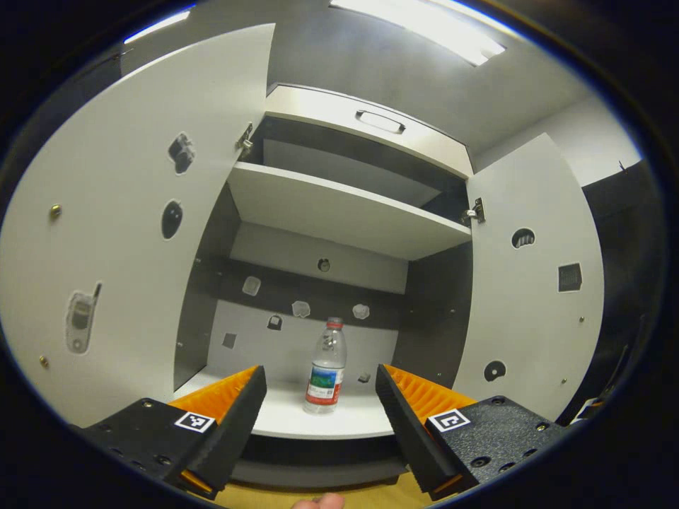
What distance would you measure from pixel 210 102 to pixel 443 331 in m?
0.567

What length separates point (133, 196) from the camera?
0.344 ft

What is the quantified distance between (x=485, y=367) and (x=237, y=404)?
1.205 feet

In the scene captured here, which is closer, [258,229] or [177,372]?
[177,372]

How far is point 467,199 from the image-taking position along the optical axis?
1.418 ft

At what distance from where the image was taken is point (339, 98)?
15.90 inches

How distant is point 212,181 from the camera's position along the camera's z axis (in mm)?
241

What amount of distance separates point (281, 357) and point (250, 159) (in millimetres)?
510

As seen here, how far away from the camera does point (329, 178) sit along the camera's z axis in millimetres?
562

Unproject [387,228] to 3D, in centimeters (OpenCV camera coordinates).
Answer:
(9.8, -6.0, 45.2)

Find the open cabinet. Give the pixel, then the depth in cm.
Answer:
(358, 212), 40.8 cm

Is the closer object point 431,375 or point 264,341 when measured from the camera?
point 431,375

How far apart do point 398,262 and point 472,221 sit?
27.8 centimetres

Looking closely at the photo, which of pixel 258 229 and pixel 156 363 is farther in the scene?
pixel 258 229

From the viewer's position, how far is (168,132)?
0.382 ft

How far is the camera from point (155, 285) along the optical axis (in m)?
0.162

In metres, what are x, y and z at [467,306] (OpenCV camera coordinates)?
(0.245, 0.110, 0.372)

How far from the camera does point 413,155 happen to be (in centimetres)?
42.2
